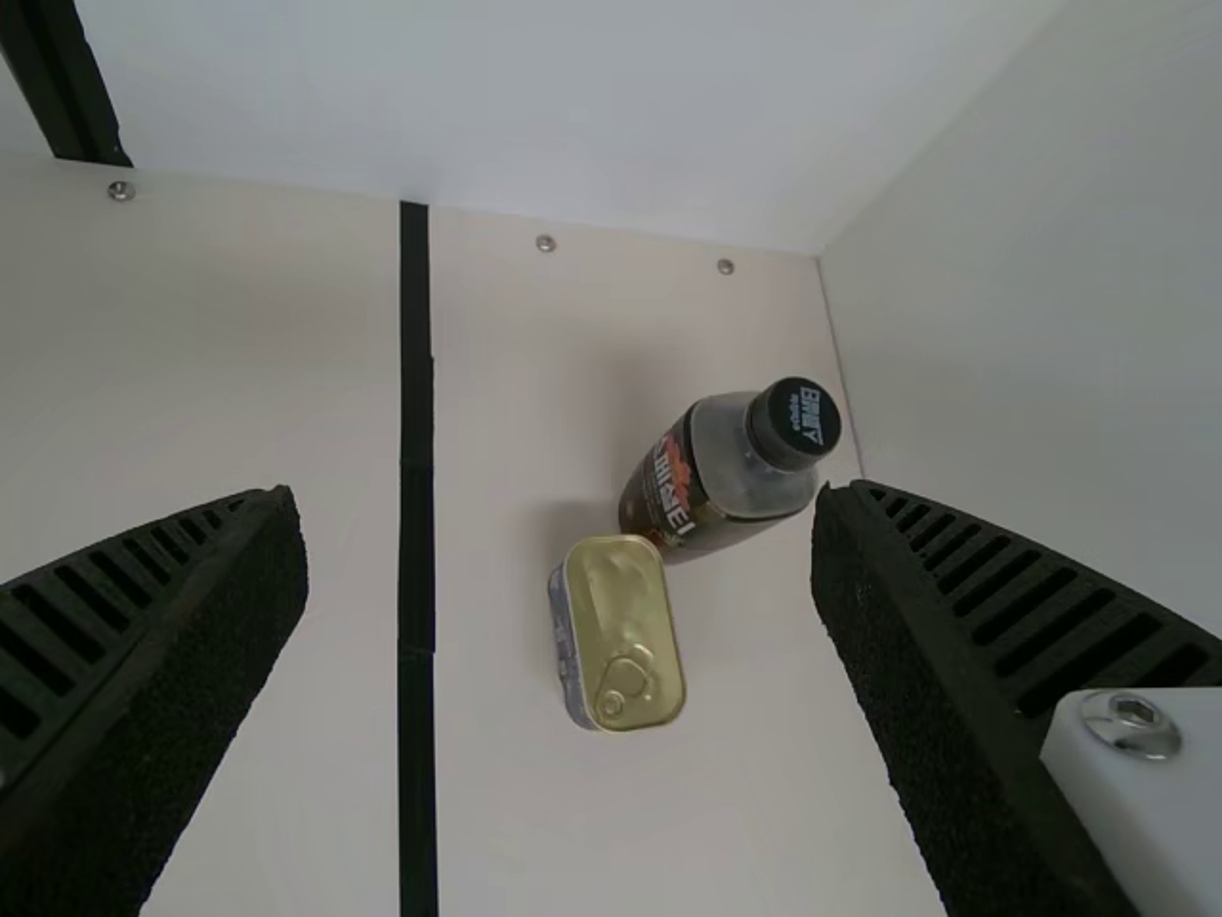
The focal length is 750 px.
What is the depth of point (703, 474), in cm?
35.5
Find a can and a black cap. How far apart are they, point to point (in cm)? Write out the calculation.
Can: pixel (617, 648), depth ≈ 38.6 cm
Black cap: pixel (795, 415), depth ≈ 32.7 cm
Offset across the image ≈ 14.0 cm
Depth offset = 38.6 - 32.7 = 5.9 cm
Total distance = √(offset across the image² + depth offset²) = √(14.0² + 5.9²) = 15.2 cm
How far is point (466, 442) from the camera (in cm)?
45.0
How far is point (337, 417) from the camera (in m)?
0.430
